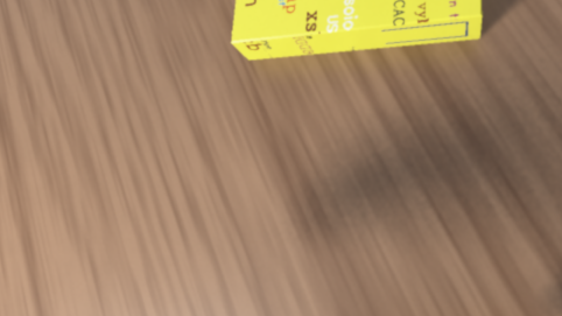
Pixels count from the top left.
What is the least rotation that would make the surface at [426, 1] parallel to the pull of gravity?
90 deg

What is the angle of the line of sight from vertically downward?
27 deg

